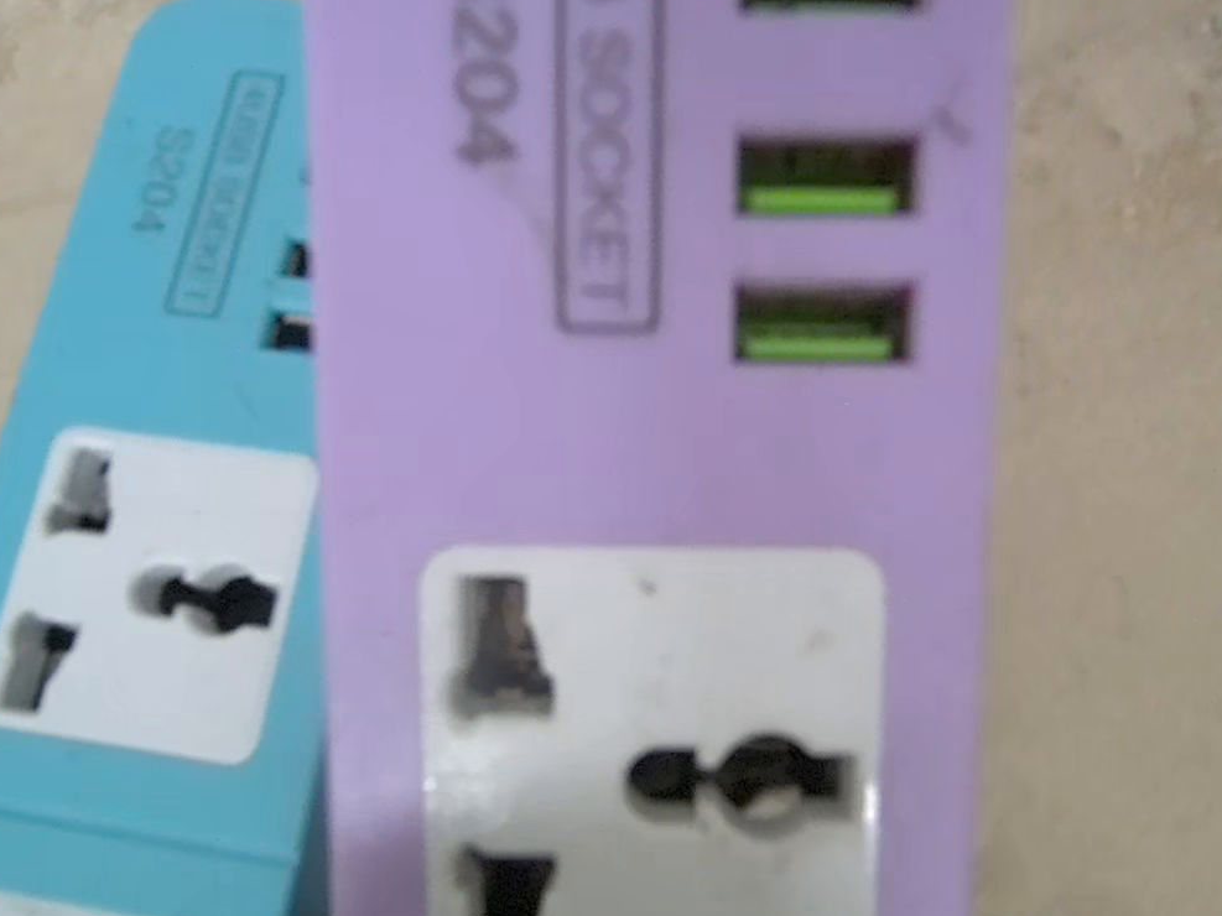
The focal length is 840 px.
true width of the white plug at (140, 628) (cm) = 3.4
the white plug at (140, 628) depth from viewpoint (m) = 0.097
